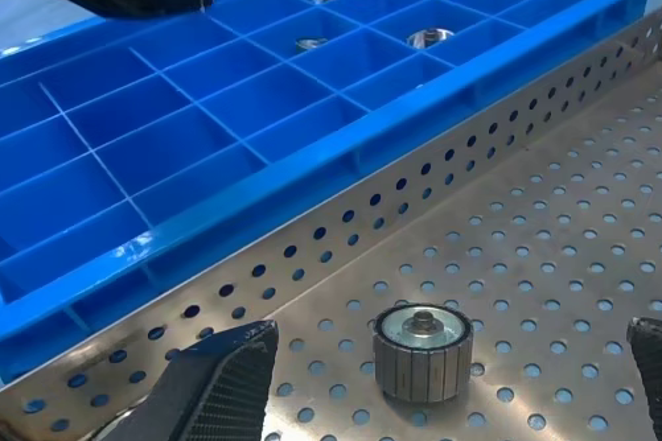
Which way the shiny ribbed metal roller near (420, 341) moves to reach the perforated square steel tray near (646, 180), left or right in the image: right.
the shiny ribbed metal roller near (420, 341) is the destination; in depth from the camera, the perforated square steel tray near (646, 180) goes closer
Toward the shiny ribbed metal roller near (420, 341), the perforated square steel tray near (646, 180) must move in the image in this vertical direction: down.
